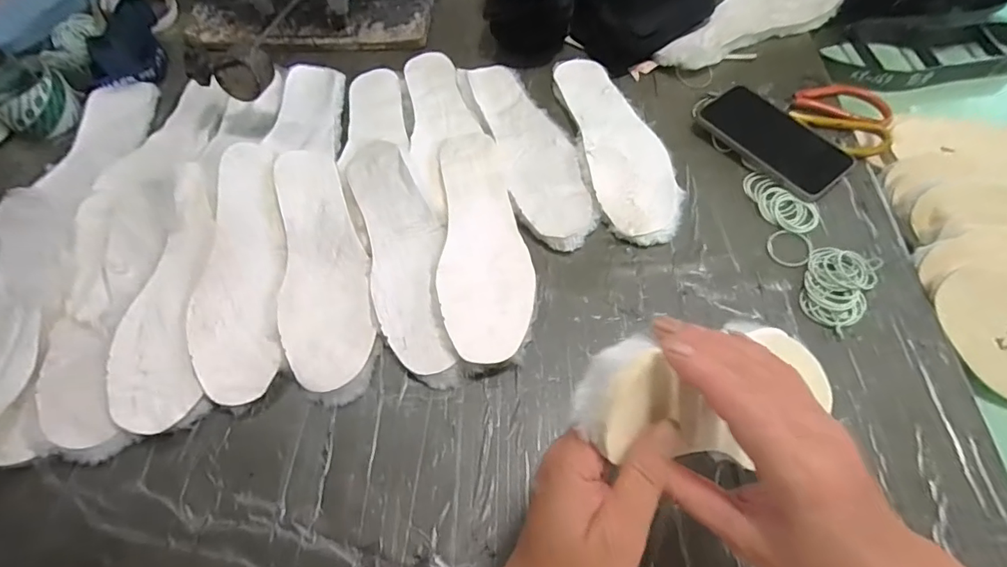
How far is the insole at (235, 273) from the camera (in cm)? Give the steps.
Edge pixels: (240, 142), (235, 406)
Physical size ≈ 25.2 cm
Size in pixels = √((240 - 235)² + (406 - 142)²) = 264 px
Focal length ≈ 500 px
Distance from the camera = focal length · physical size / size in pixels = 500 · 25.2 / 264 = 47.7 cm
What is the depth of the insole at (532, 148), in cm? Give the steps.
Edge pixels: (499, 66), (571, 252)
Physical size ≈ 22.6 cm
Size in pixels = √((571 - 499)² + (252 - 66)²) = 199 px
Distance from the camera = focal length · physical size / size in pixels = 500 · 22.6 / 199 = 56.8 cm
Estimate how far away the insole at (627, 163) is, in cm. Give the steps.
Edge pixels: (585, 59), (659, 243)
Physical size ≈ 22.2 cm
Size in pixels = √((659 - 585)² + (243 - 59)²) = 198 px
Distance from the camera = focal length · physical size / size in pixels = 500 · 22.2 / 198 = 56.1 cm
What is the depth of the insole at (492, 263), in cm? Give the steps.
Edge pixels: (481, 132), (481, 364)
Physical size ≈ 23.3 cm
Size in pixels = 364 - 132 = 232 px
Distance from the camera = focal length · physical size / size in pixels = 500 · 23.3 / 232 = 50.2 cm
